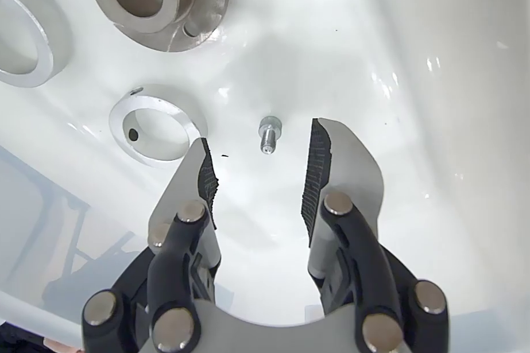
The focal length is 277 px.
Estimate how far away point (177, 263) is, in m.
0.072
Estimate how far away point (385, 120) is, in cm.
15.0
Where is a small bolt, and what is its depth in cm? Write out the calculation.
Position in the image: (269, 134)
Opposite edges: (270, 116), (270, 154)
Size in the image = 154 - 116 = 38 px
Actual size ≈ 2.1 cm
Distance = focal length × actual size / size in the image = 277 × 2.1 / 38 = 15.3 cm
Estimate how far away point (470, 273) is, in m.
0.254
